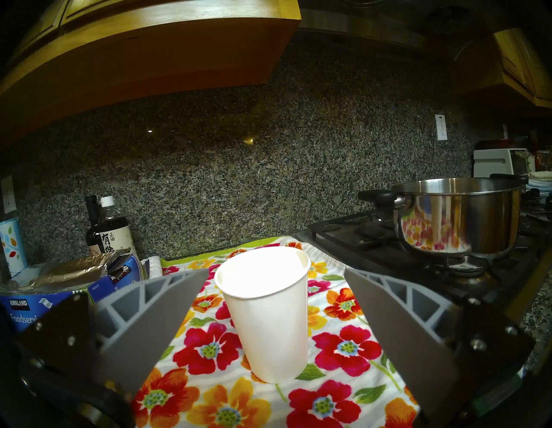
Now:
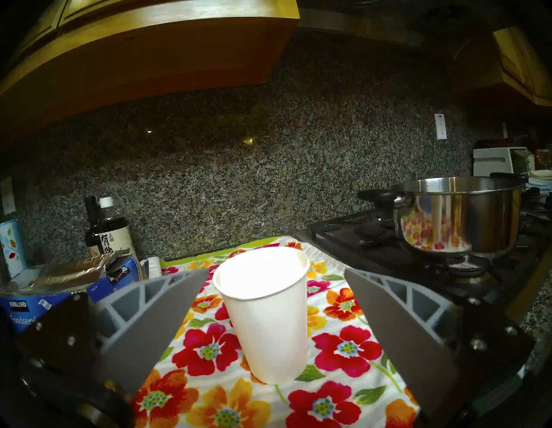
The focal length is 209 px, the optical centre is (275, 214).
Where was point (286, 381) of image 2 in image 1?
[287, 380]
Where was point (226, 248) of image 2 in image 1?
[226, 247]
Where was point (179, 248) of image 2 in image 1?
[179, 248]
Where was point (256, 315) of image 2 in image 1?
[257, 314]
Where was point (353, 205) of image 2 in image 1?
[354, 206]
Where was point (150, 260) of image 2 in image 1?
[151, 259]
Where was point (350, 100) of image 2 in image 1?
[351, 101]
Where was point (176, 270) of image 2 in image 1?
[177, 270]
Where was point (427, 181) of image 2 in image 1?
[427, 182]
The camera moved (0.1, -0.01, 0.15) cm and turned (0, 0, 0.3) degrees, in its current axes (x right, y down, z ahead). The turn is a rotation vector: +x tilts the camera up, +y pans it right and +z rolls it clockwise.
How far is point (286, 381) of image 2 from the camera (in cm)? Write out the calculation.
In image 1: (287, 380)
Lens distortion: too large to triangulate
Estimated depth ≈ 17.3 cm
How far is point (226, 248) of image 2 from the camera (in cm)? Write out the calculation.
In image 1: (226, 247)
Lens distortion: small
Corrected for the turn = (226, 247) rotated by (0, 0, -0.3) degrees = (226, 247)
Parallax in y = 247 - 248 = -1 px, too small to triangulate
Estimated depth ≈ 62.1 cm
